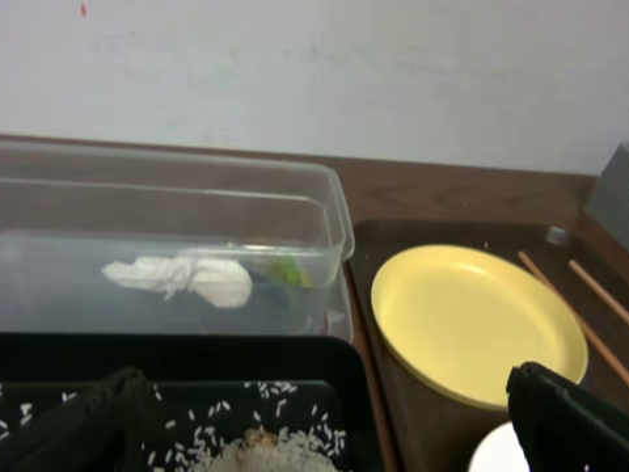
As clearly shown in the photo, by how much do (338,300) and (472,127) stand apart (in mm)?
396

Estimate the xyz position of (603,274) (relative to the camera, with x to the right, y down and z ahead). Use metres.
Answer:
(0.320, 0.043, 0.459)

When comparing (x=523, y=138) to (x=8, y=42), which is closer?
(x=8, y=42)

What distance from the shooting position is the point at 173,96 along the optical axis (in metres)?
0.568

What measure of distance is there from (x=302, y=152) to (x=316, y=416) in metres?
0.418

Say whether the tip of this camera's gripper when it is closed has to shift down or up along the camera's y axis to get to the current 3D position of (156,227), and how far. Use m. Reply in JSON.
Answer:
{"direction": "up", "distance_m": 0.042}

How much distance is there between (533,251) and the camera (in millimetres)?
488

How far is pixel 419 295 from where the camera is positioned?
40.0 centimetres

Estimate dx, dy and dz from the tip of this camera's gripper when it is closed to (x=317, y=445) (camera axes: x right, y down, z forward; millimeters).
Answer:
(0, 103, 182)

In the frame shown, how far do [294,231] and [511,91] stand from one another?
0.410 meters

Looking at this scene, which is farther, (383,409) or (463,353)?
(463,353)

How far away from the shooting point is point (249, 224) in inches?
16.20

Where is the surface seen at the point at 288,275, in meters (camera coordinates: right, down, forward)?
(-0.017, 0.027, 0.290)

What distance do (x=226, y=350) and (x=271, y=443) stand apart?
0.222 feet

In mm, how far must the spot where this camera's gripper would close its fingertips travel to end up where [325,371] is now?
225

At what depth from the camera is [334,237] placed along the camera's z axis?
319mm

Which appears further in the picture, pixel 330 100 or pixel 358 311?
pixel 330 100

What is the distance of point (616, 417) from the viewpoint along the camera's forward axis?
0.066m

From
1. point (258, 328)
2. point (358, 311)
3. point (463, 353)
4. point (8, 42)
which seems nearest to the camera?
point (258, 328)

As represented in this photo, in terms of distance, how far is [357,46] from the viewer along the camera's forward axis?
1.804 ft

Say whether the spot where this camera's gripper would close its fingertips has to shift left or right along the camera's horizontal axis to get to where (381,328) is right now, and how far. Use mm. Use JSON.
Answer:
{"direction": "right", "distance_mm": 54}

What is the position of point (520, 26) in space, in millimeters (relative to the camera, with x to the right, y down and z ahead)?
(273, -277, 552)

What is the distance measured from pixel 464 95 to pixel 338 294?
0.382 metres

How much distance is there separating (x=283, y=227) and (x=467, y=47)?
0.369m

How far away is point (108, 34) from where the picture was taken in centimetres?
51.9

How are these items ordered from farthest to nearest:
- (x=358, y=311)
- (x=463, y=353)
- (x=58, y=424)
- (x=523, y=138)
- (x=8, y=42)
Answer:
(x=523, y=138) → (x=8, y=42) → (x=358, y=311) → (x=463, y=353) → (x=58, y=424)

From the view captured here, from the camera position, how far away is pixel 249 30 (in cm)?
53.0
